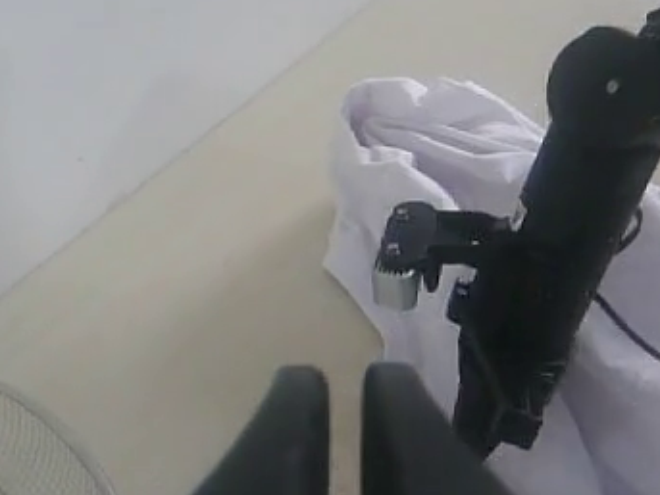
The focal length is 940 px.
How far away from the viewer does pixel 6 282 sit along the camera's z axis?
0.760 metres

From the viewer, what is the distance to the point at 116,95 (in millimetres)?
736

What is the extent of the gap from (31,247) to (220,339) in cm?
17.8

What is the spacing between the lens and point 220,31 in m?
0.782

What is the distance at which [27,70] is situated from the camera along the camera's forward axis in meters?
0.660

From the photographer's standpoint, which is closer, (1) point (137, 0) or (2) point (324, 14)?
(1) point (137, 0)

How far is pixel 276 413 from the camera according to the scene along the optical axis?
0.097m

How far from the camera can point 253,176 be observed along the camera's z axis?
809 millimetres

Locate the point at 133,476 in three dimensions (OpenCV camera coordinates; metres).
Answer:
(-0.132, 0.154, 0.647)

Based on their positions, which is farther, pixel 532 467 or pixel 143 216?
pixel 143 216

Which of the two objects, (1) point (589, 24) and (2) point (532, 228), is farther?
(1) point (589, 24)

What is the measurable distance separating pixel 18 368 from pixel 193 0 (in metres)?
0.310

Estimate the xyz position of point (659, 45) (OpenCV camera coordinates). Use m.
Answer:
(0.143, -0.088, 0.408)

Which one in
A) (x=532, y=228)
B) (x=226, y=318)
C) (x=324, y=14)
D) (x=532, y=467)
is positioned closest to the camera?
(x=532, y=228)

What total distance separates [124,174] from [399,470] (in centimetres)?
73.3

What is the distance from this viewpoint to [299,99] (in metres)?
0.862

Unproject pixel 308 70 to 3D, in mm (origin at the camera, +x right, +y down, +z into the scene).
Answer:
(-20, -166, 885)

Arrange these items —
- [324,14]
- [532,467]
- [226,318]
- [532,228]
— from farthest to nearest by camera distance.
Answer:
[324,14]
[226,318]
[532,467]
[532,228]

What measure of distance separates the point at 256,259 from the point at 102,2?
22.4 centimetres

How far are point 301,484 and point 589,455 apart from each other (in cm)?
55.4

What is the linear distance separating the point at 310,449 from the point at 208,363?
613mm

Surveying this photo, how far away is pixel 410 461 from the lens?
0.291 ft

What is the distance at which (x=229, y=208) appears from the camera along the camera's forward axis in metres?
0.789
